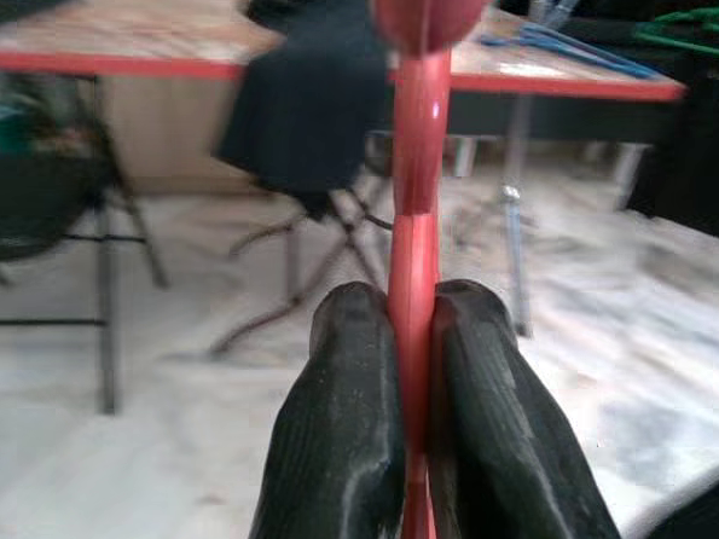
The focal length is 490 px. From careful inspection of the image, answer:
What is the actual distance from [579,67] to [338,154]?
40.6cm

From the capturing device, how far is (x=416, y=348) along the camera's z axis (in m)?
0.08

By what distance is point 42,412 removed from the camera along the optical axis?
0.92 meters

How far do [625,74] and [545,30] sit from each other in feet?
0.82

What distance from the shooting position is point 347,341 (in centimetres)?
7.1

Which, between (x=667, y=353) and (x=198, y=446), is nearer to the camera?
(x=198, y=446)

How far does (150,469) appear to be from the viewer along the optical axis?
854 mm

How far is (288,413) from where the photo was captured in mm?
65

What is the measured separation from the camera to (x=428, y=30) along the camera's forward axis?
2.77 inches

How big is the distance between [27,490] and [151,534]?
23.0cm

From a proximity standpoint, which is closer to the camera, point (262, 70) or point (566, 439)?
point (566, 439)

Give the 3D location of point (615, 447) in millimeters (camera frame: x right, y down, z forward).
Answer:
(523, 364, 972)

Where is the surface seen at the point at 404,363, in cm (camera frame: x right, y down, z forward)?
(0.7, 1.5, 7.9)

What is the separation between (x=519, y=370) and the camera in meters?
0.07

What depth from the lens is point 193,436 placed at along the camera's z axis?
907 millimetres

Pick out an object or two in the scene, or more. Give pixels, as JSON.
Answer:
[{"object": "red hanger", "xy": [416, 139]}]

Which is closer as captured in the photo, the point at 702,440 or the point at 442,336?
the point at 442,336

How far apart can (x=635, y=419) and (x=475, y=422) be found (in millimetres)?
1176
